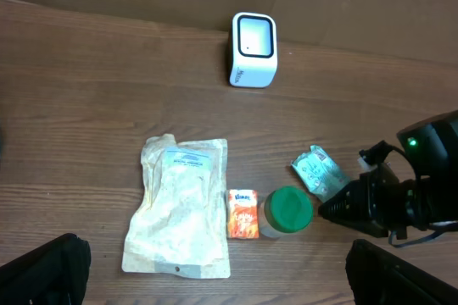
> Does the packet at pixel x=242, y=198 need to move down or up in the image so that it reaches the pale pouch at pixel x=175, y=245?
Down
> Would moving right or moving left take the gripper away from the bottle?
Left
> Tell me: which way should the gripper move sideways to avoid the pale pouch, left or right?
Right
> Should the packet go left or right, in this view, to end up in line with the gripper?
Left
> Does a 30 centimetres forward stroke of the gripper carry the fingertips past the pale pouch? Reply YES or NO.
YES
